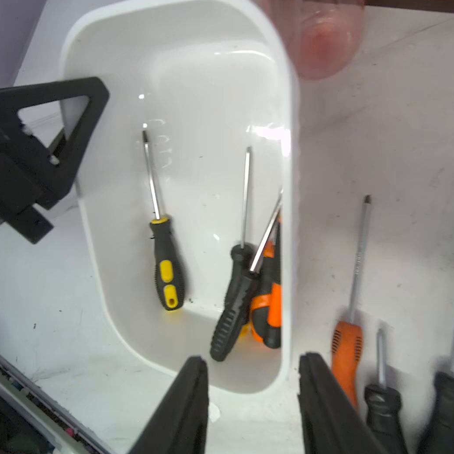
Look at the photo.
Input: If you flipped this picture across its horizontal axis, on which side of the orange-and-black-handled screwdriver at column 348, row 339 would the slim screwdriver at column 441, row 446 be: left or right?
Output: right
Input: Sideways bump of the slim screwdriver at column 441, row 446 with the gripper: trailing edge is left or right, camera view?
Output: left
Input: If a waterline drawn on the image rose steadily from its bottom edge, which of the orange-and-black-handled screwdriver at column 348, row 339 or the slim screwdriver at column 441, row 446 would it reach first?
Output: the slim screwdriver
